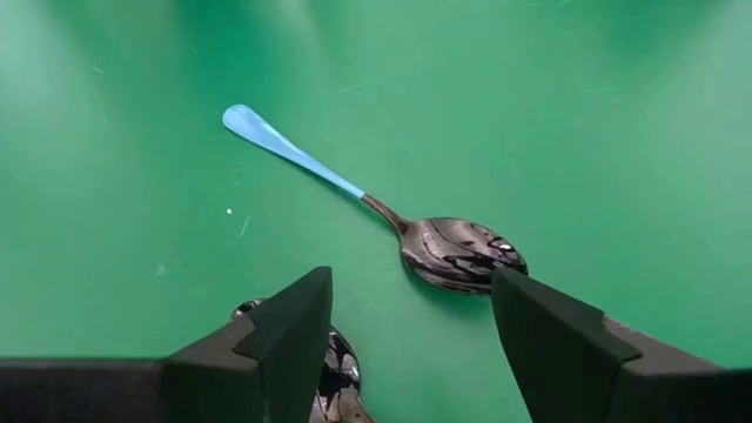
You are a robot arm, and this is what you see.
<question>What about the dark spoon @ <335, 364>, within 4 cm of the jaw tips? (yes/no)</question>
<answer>no</answer>
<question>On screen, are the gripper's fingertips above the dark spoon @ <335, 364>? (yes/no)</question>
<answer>yes</answer>
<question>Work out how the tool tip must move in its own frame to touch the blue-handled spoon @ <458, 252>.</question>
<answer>2.8 cm right, 2.4 cm down, 6.6 cm forward</answer>
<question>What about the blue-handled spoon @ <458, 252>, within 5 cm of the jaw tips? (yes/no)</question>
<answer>no</answer>
